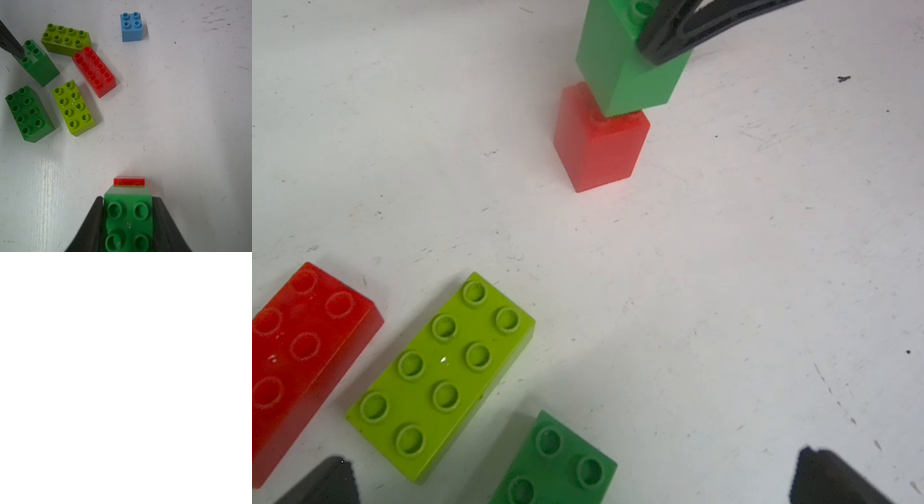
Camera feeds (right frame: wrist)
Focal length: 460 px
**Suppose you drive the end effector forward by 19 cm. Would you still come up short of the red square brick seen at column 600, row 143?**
Nope.

